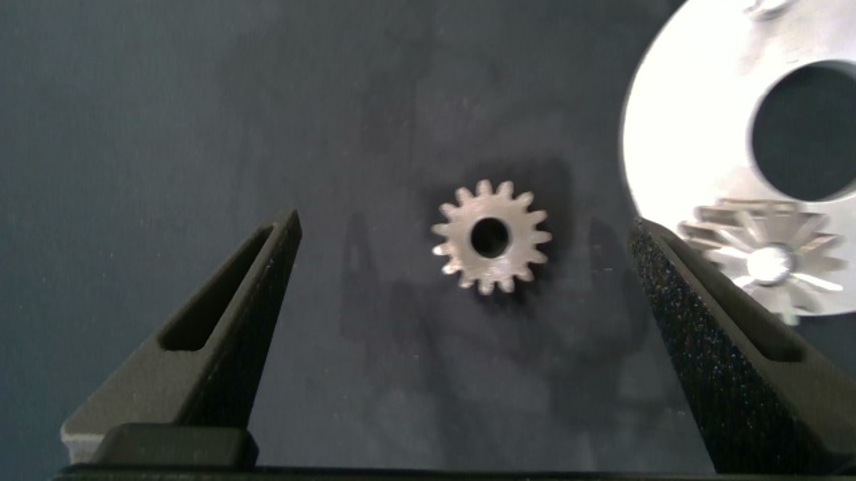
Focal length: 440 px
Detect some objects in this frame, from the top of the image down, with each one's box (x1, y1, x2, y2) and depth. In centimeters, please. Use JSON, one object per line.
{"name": "small metal gear", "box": [432, 180, 551, 295], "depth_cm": 16.9}
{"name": "small metal gear", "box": [681, 200, 847, 326], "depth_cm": 13.9}

